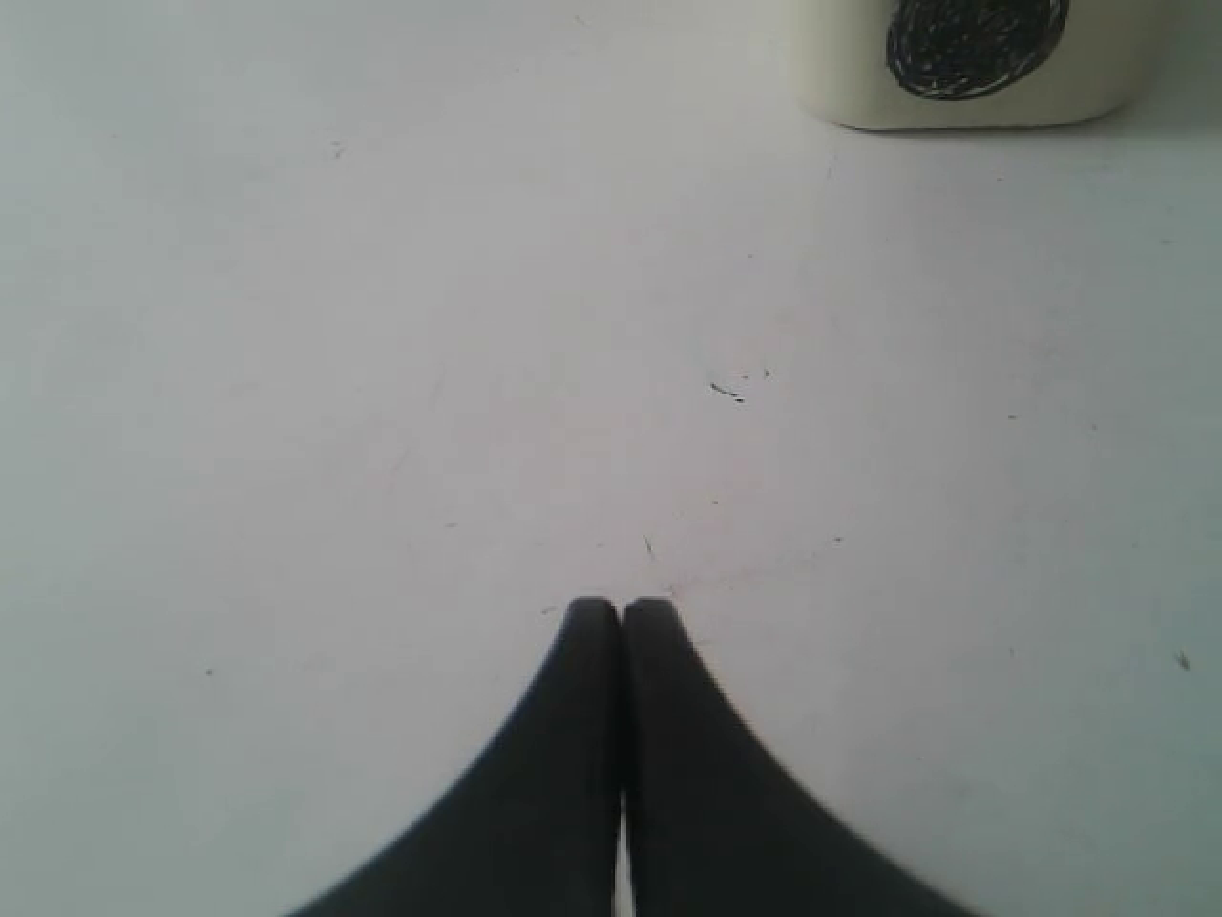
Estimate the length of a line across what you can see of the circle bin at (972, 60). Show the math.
Physical span: about 14.8 cm
Opposite edges: (793, 64), (1150, 64)
Span in pixels = 1150 - 793 = 357 px
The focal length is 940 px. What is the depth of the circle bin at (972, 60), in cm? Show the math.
Distance from the camera = focal length * physical span / span in pixels = 940 * 14.8 / 357 = 39.0 cm
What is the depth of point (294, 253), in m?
0.408
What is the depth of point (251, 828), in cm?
23.2
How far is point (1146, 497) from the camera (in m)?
0.277
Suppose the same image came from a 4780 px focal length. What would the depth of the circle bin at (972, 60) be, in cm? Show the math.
Distance from the camera = focal length * physical span / span in pixels = 4780 * 14.8 / 357 = 198.2 cm
